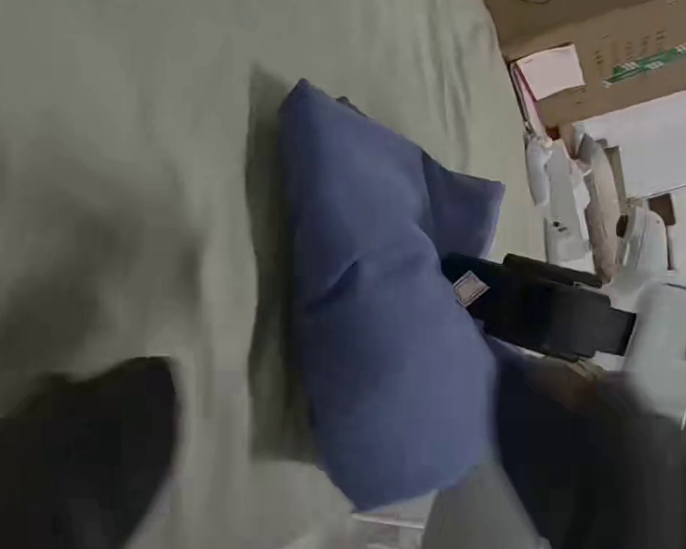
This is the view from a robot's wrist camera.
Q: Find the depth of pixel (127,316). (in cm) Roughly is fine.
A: Approx. 12 centimeters
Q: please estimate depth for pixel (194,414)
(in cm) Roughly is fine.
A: Approx. 14 centimeters
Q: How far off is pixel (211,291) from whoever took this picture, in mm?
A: Approx. 152 millimeters
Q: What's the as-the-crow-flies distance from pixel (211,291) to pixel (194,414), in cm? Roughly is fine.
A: Approx. 5 centimeters
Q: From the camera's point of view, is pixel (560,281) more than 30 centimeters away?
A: No
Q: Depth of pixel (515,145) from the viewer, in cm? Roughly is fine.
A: Approx. 64 centimeters
